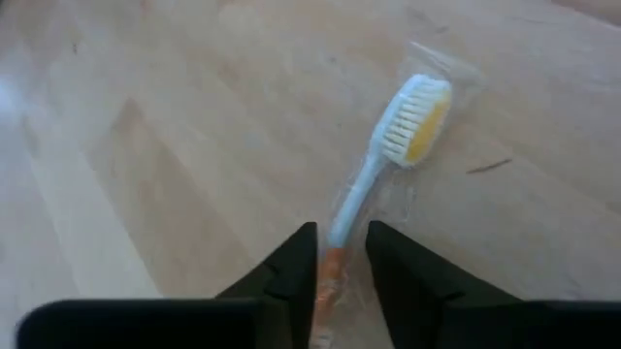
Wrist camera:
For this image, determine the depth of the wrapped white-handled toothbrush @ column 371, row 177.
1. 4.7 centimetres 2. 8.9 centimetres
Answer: 2.
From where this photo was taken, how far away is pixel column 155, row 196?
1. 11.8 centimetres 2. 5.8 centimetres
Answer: 1.
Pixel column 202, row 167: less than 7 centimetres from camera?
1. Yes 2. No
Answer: 2.
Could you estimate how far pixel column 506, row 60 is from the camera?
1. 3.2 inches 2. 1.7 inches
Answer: 1.
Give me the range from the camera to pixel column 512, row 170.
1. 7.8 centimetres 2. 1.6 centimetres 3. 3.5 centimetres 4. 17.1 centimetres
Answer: 1.
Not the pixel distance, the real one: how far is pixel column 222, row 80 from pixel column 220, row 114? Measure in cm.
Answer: 1.3 centimetres
